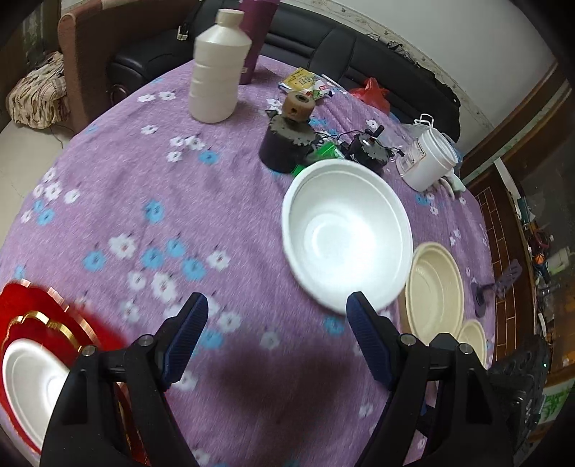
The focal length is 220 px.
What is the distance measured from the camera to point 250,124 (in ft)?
0.956

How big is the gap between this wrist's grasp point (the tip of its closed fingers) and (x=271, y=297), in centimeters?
7.8

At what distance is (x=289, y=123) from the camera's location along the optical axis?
23.8 cm

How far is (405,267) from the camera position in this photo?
0.664 feet

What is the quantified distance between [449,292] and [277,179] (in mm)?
302

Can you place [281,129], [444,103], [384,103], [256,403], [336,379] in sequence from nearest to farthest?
[256,403] → [336,379] → [281,129] → [384,103] → [444,103]

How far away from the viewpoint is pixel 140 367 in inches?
2.23

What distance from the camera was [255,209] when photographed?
9.31 inches

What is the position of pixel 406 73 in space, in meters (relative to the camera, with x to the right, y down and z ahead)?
(0.753, -0.941, 0.860)

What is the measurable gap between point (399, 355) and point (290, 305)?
5.75 inches

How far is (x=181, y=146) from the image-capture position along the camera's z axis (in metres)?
0.239

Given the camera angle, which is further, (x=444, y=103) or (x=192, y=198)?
(x=444, y=103)

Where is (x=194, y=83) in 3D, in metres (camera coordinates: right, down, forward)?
(-0.102, -0.187, 0.213)

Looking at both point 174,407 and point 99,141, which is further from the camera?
point 99,141

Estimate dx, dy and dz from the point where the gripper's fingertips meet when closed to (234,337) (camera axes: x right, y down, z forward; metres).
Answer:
(-0.037, 0.055, 0.049)

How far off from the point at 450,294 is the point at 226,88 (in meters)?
0.427

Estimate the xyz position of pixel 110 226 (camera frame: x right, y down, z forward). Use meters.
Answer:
(-0.164, -0.009, 0.173)

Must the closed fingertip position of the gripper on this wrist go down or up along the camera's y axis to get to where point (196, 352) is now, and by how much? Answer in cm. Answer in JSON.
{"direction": "down", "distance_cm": 6.6}

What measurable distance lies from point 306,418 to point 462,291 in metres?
0.274

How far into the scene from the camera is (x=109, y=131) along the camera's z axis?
20.3 cm

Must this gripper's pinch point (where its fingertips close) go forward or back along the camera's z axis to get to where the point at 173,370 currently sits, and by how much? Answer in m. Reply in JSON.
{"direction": "back", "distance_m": 0.064}

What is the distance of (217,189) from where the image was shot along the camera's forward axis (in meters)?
0.232

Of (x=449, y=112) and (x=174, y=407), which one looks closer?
(x=174, y=407)

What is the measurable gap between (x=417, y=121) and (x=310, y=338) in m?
1.365

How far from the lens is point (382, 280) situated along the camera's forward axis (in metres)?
0.209

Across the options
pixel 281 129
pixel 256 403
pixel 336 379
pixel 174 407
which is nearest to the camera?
pixel 174 407

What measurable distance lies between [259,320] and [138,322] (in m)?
0.111
